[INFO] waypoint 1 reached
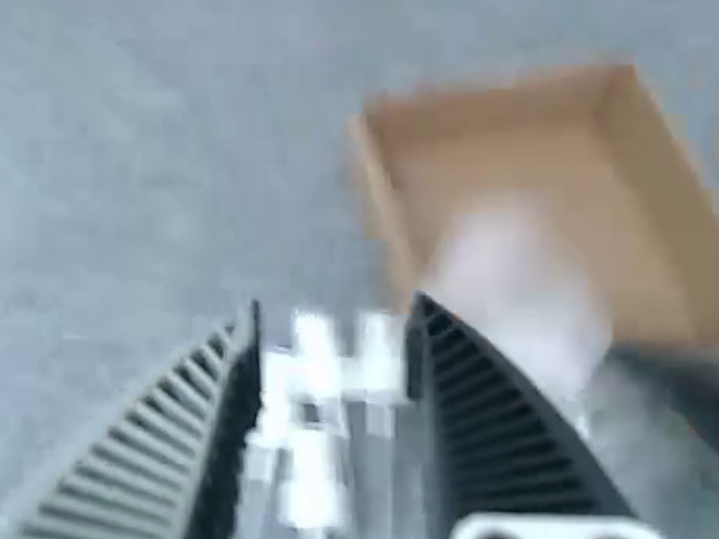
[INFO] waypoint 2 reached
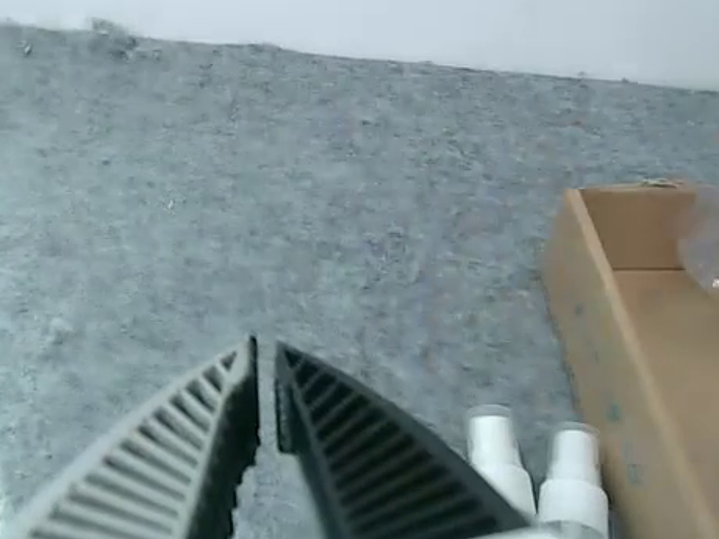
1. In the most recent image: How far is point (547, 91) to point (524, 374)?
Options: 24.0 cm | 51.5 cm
24.0 cm
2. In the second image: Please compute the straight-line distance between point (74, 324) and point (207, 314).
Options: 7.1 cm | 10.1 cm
7.1 cm
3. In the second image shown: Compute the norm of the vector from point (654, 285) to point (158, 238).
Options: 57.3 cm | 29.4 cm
29.4 cm
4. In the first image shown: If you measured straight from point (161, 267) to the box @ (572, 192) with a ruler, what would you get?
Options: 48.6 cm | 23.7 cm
23.7 cm
